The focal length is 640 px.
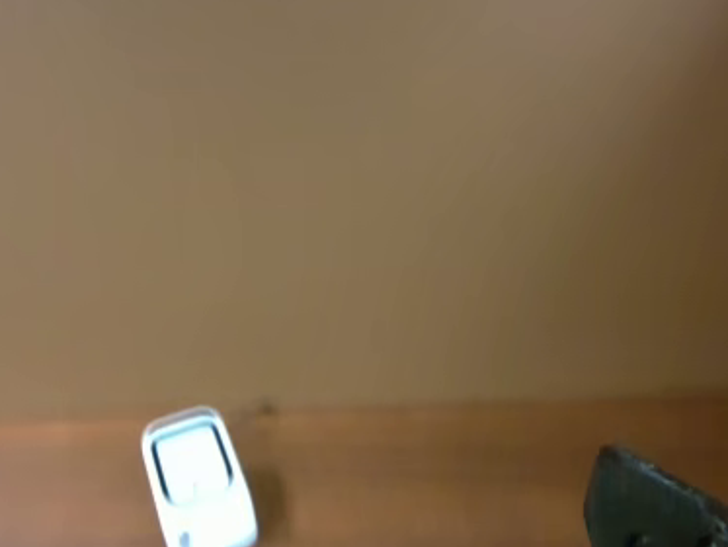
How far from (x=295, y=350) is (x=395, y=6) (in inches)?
15.87

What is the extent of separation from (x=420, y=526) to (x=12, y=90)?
0.600 m

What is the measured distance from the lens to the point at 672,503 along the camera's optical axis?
0.082 m

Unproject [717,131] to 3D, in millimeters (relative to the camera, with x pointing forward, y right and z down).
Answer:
(652, 338, -138)

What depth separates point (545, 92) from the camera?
2.034ft

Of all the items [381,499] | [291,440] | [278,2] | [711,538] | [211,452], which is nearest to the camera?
[711,538]

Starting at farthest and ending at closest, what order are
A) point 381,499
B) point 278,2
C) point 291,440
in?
point 291,440
point 381,499
point 278,2

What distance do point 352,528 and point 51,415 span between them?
431 mm

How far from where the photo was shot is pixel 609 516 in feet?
0.313

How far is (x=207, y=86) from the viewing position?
594 millimetres

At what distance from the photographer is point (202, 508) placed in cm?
60.6

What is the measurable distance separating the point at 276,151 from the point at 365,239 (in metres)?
0.138

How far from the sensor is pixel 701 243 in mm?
719

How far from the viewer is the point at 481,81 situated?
610 millimetres

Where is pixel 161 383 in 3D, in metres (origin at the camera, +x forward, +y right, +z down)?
(0.784, -0.259, 0.140)

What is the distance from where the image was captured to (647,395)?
823 millimetres

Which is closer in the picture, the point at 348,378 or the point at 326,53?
the point at 326,53

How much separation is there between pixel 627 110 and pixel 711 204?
0.477 ft

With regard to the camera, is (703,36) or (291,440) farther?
(291,440)

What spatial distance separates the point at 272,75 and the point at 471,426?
1.538 feet

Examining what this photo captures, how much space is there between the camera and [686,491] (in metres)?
0.082

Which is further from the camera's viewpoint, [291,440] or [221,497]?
[291,440]

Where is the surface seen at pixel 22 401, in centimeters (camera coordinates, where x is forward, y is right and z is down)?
(79.0, -45.1, 17.0)
